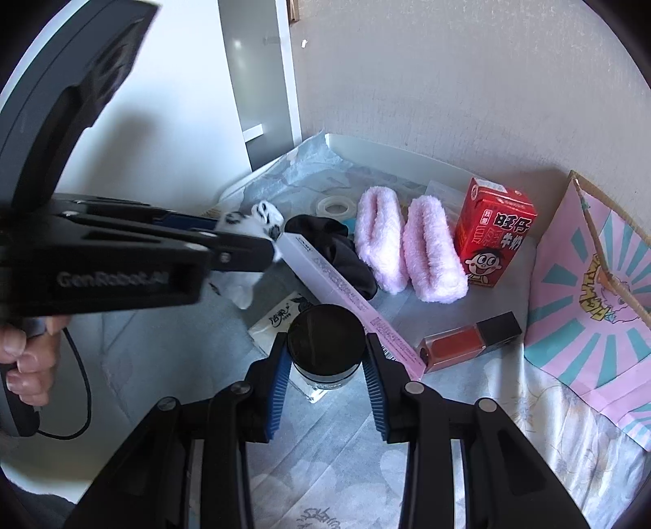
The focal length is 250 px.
[INFO] foreground pick, point (480,314) vs the red drink carton near (492,232): the red drink carton near (492,232)
[INFO] camera-to-tissue packet near (281,322) distance: 173 millimeters
[INFO] estimated depth of the black lid near (326,342): 108 millimeters
[INFO] distance camera to the red lip gloss near (468,342): 144 millimeters
[INFO] camera range gap the black sock near (338,252) over the long pink box near (342,297): 26 millimeters
[INFO] the tape roll near (336,208) depth estimate: 266 millimeters
